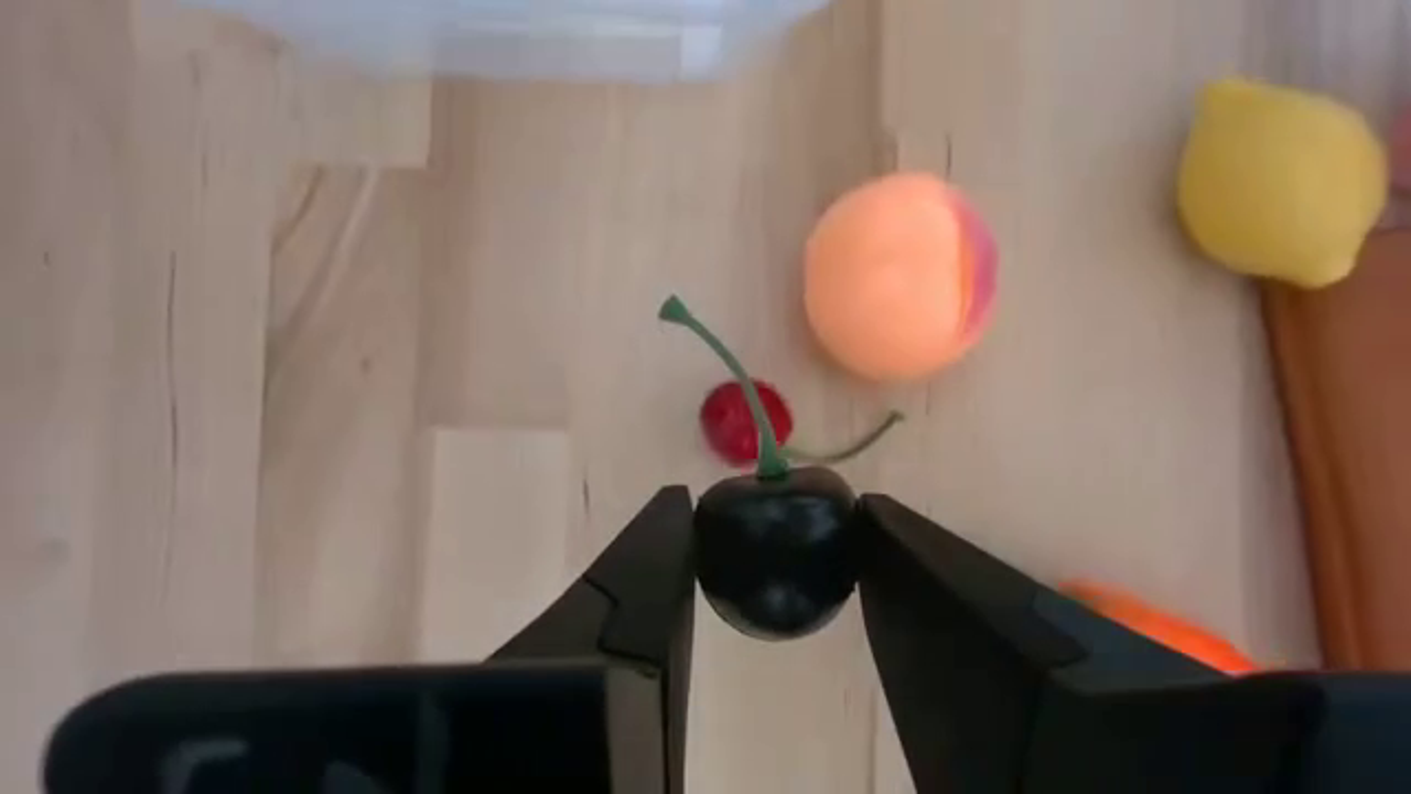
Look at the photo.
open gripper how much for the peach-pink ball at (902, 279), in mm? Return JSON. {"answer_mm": 49}
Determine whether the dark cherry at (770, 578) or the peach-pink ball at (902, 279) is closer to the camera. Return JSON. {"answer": "dark cherry"}
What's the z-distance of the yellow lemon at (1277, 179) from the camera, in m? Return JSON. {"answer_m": 0.186}
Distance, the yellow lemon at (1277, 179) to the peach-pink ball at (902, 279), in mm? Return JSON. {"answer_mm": 105}
